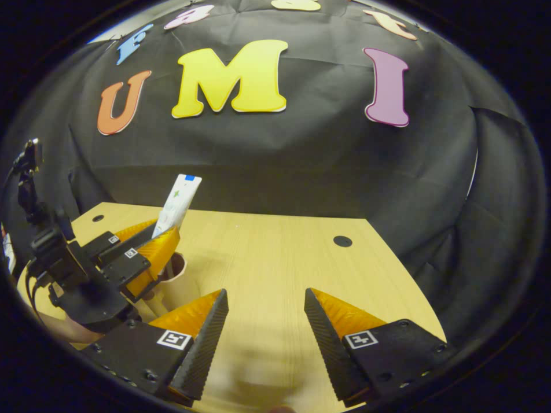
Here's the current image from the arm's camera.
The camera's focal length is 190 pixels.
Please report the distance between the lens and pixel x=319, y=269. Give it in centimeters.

35.9 centimeters

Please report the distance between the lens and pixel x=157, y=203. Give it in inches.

22.4 inches

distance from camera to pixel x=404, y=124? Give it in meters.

0.398 meters

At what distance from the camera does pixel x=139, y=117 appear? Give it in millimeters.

439 millimeters

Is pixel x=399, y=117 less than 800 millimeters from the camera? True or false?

True

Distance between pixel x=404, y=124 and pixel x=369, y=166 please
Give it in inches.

7.8 inches

